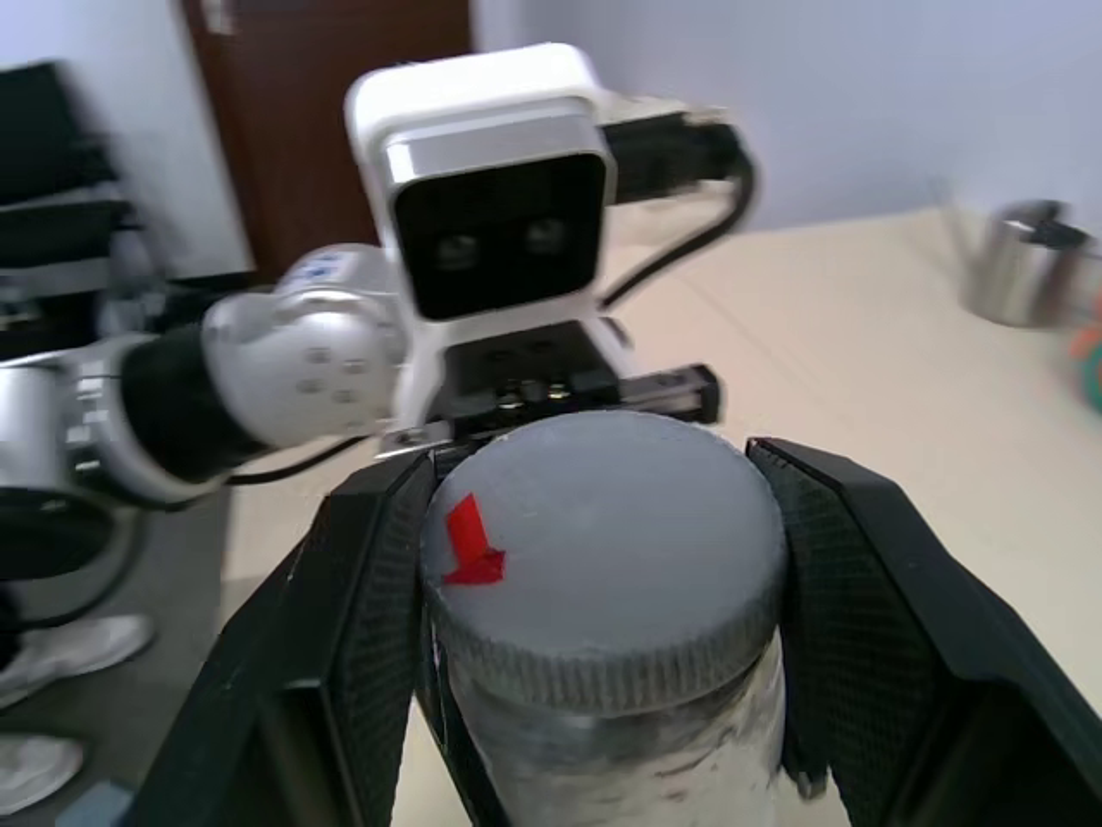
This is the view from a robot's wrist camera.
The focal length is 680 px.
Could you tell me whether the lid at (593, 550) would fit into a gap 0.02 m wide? No
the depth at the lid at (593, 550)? 3.3 in
